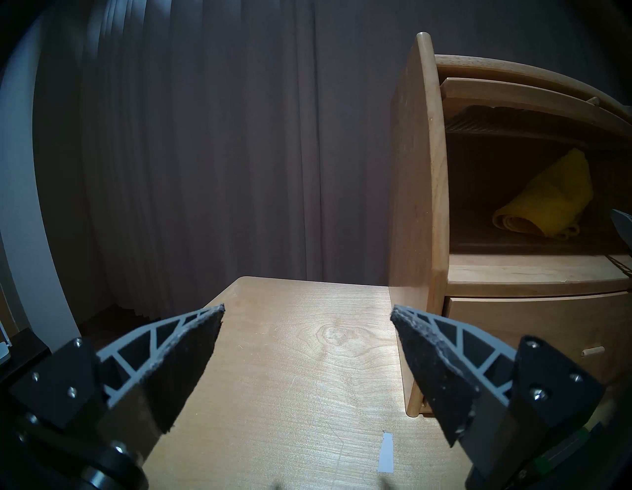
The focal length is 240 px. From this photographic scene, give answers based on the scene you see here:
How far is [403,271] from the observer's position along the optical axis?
320 mm

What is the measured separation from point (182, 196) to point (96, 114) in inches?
36.41

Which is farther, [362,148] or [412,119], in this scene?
[362,148]

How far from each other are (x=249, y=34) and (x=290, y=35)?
8.17 inches

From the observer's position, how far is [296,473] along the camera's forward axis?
0.19m

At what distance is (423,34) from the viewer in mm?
192

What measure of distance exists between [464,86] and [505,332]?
0.745 ft

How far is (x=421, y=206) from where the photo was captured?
0.23 m

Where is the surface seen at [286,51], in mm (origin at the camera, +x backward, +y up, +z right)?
(-921, 814, -111)

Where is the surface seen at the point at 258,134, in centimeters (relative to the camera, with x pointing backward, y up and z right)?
(-104.9, 48.9, -24.4)

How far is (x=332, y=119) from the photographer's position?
3.154 ft

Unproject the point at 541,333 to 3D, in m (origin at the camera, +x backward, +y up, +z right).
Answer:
(-0.184, -0.084, 0.214)

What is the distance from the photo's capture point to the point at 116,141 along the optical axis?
4.108 feet

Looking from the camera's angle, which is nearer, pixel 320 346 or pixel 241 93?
pixel 320 346

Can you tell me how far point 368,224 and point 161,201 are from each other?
1.13m

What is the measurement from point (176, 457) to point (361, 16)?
4.453 feet

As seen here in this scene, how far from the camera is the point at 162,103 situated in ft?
3.69

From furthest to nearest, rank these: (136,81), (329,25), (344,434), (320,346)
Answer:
(136,81) > (329,25) > (320,346) > (344,434)

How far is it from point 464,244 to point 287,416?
0.977 feet

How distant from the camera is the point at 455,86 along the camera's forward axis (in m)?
0.19

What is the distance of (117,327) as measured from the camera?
148.3cm

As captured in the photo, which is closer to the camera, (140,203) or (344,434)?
(344,434)

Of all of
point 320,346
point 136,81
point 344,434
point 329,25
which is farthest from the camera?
point 136,81
